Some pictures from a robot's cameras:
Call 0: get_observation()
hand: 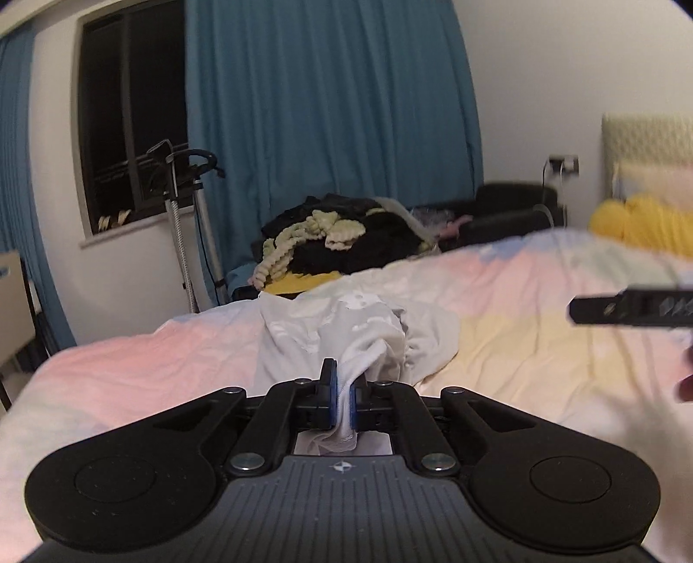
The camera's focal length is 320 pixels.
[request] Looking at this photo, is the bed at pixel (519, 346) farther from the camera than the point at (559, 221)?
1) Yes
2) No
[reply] 2
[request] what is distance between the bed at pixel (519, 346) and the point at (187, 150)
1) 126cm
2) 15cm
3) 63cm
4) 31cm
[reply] 1
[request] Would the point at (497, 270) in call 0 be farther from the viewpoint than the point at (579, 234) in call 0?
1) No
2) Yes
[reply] 1
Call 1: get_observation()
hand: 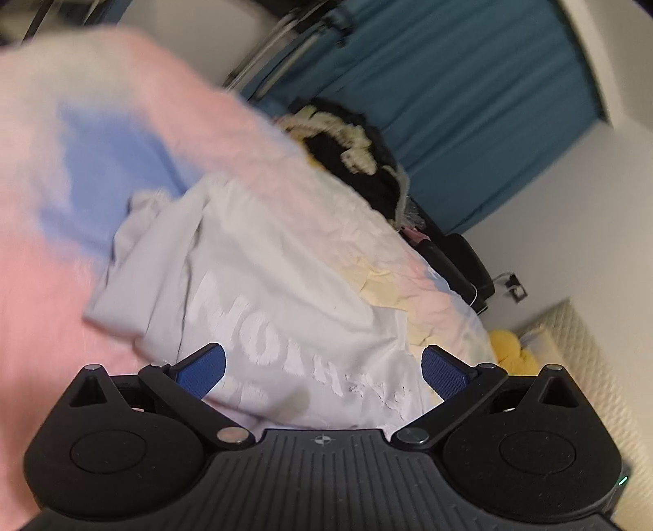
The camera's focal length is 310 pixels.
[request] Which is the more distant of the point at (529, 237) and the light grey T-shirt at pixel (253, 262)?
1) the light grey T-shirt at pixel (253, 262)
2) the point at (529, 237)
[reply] 2
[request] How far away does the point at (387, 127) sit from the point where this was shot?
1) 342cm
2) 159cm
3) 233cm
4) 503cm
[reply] 2
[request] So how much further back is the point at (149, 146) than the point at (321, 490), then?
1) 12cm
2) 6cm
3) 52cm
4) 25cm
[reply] 4
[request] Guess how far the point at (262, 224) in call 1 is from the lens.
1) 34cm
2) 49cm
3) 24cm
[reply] 1
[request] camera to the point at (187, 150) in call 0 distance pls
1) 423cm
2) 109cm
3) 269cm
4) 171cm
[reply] 2
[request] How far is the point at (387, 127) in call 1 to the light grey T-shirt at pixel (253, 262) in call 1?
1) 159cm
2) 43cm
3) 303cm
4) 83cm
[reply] 1
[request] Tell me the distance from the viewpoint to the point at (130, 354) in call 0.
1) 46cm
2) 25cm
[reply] 1
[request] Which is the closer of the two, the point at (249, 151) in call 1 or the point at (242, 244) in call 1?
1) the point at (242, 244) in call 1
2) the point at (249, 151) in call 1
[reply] 1
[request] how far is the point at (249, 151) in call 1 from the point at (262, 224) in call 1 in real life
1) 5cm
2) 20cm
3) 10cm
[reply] 2
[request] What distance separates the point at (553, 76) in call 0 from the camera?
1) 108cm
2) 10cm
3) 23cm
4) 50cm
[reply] 1
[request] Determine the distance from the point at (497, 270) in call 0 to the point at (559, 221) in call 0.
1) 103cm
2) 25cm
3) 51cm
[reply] 1
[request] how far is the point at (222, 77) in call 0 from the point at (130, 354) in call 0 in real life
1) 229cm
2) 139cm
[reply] 2
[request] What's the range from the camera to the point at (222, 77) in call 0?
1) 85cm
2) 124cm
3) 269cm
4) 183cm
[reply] 2
